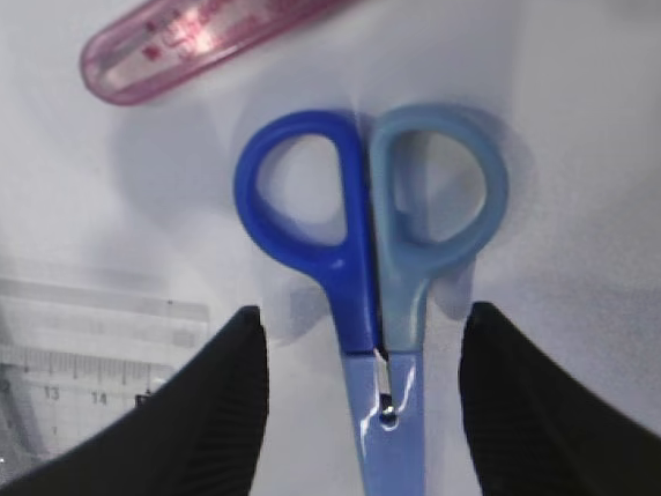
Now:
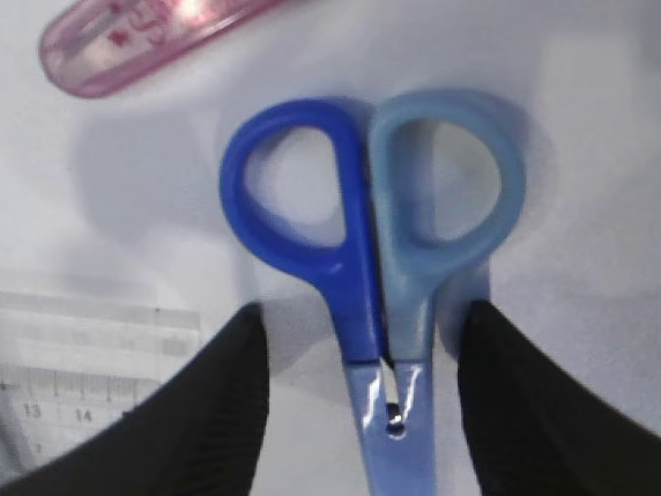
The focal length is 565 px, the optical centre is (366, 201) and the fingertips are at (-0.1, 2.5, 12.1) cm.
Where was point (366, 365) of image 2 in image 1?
[362, 357]
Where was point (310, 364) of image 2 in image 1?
[311, 355]
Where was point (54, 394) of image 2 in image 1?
[73, 377]
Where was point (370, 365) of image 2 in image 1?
[365, 357]
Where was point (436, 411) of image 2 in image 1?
[426, 402]
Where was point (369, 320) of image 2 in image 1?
[366, 313]
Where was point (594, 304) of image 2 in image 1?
[573, 303]
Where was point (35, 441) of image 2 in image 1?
[52, 423]
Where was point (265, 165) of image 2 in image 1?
[275, 169]
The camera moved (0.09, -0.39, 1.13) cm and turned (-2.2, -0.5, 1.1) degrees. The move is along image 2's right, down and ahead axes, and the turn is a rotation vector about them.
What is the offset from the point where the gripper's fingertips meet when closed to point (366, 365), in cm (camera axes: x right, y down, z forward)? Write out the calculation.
Match in image 1: (362, 357)
Lens distortion: small
Corrected for the turn = (362, 357) rotated by (2.2, 0.5, -1.1) degrees = (370, 334)
Disparity in y = 334 − 365 = -31 px
Pixels from centre = 334 − 201 = 133 px
Depth = (focal length × move down − pixels from centre × move ahead) / disparity = (565 × (-0.39) − 133 × 1.13) / (-31) = (-220.35 − 150.29) / (-31) = -370.64 / (-31) = 12.0 cm
Right of the camera = (x − centre x) × depth / focal length = (366 − 366) × 12.0 / 565 = 0.0 cm
Down from the camera = (y − centre y) × depth / focal length = (365 − 201) × 12.0 / 565 = 3.5 cm
From the fingertips = (right, down, depth) − fingertips = (0.0, 3.5, 12.0) − (-0.1, 2.5, 12.1) = (0.1, 1.0, -0.1) cm
Is that point where the fingertips would close? yes
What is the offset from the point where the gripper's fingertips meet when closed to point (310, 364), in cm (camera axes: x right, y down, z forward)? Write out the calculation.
Match in image 1: (311, 355)
Lens distortion: small
Corrected for the turn = (311, 355) rotated by (2.2, 0.5, -1.1) degrees = (319, 333)
Disparity in y = 333 − 364 = -31 px
Pixels from centre = 333 − 201 = 132 px
Depth = (focal length × move down − pixels from centre × move ahead) / disparity = (565 × (-0.39) − 132 × 1.13) / (-31) = (-220.35 − 149.16) / (-31) = -369.51 / (-31) = 11.9 cm
Right of the camera = (x − centre x) × depth / focal length = (310 − 366) × 11.9 / 565 = -1.2 cm
Down from the camera = (y − centre y) × depth / focal length = (364 − 201) × 11.9 / 565 = 3.4 cm
From the fingertips = (right, down, depth) − fingertips = (-1.2, 3.4, 11.9) − (-0.1, 2.5, 12.1) = (-1.1, 0.9, -0.2) cm
Is that point where the fingertips would close? yes
